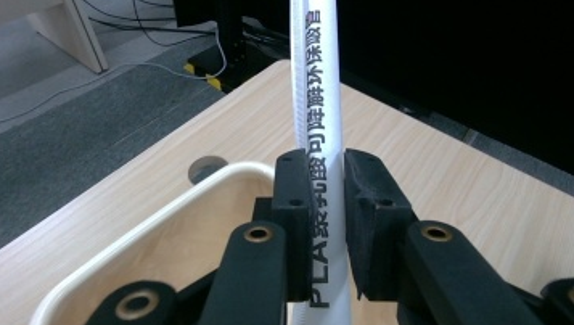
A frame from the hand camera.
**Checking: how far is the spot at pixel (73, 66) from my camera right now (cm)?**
163.3 centimeters

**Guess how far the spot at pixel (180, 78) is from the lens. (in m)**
1.610 meters

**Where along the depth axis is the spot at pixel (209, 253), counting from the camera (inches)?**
10.4 inches

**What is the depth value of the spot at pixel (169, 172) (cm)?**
42.0 centimeters

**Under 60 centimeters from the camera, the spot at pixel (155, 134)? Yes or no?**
No

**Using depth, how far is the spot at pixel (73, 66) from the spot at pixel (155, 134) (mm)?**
635 millimeters

